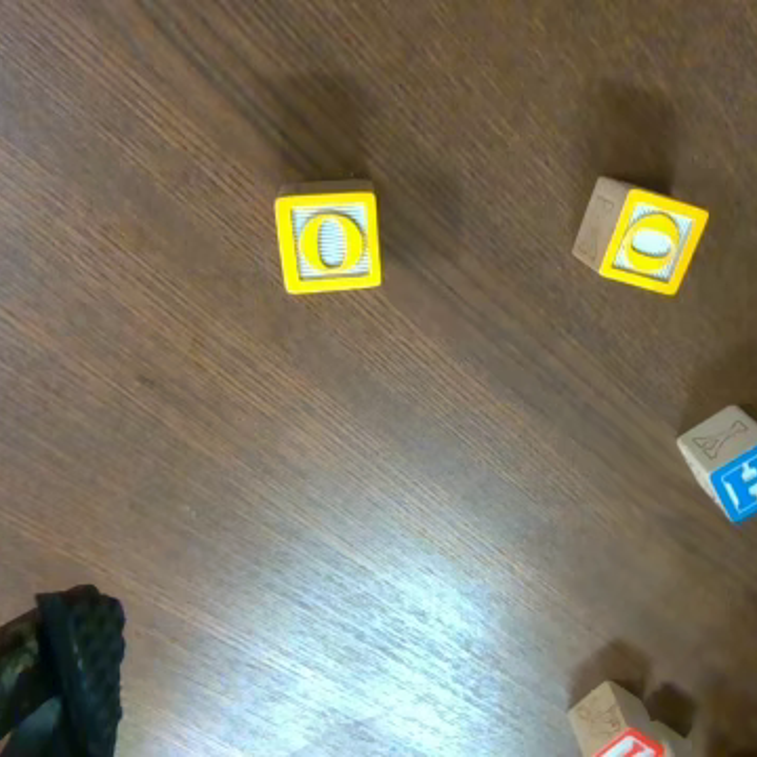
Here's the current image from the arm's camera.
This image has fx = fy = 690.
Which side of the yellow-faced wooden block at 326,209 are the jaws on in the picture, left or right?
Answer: Right
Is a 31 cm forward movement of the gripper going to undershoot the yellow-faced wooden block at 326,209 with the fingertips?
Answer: No
